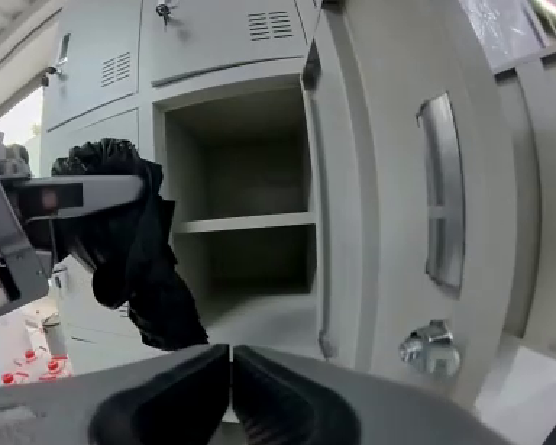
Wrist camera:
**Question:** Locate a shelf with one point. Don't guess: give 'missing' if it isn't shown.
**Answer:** <245, 223>

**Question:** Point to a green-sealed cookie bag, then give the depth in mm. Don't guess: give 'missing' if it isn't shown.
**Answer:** missing

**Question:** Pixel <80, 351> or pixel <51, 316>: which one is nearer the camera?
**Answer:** Pixel <80, 351>

